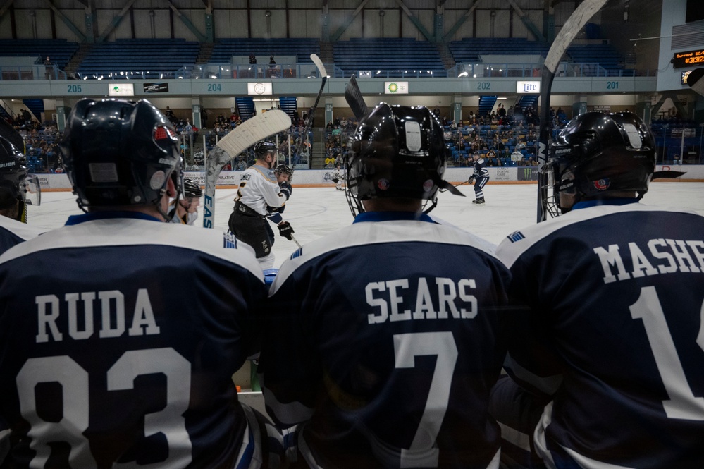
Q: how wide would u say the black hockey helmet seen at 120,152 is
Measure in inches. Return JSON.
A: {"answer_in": 8.8}
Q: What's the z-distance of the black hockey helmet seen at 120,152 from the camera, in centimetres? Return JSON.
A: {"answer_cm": 129.7}
